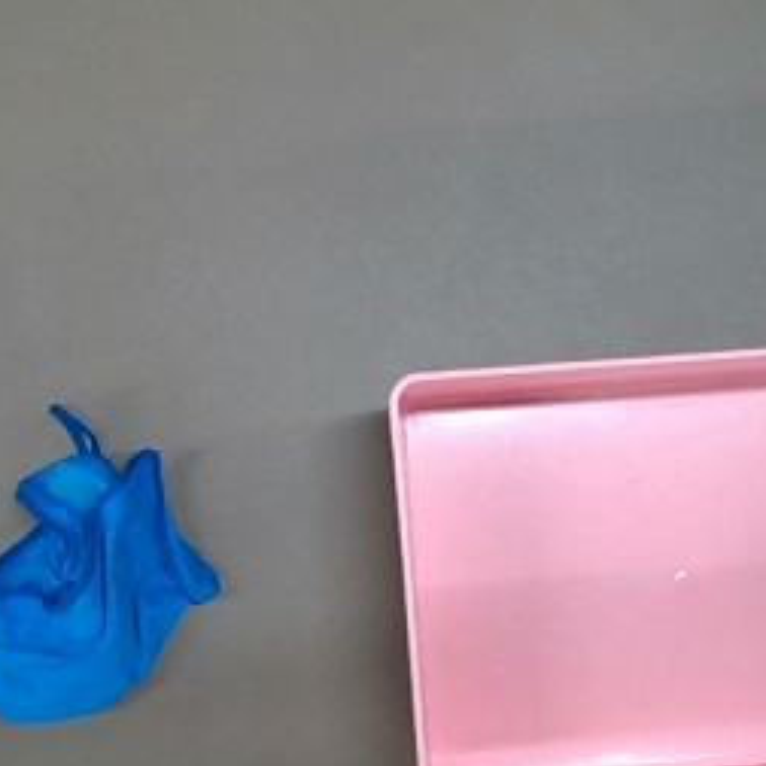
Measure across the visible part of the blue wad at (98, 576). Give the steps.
True size ≈ 16.2 cm
Endpoints: (32, 721), (157, 451)
Size in pixels = √((157 − 32)² + (721 − 451)²) = 298 px
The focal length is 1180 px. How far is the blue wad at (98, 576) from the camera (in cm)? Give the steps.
Depth = focal length × true size ÷ size in pixels = 1180 × 16.2 ÷ 298 = 64.1 cm
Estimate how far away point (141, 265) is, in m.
0.641
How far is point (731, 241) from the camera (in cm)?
64.0
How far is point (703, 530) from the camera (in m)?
0.654
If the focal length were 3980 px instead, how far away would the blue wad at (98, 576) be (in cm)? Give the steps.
Depth = focal length × true size ÷ size in pixels = 3980 × 16.2 ÷ 298 = 216.4 cm
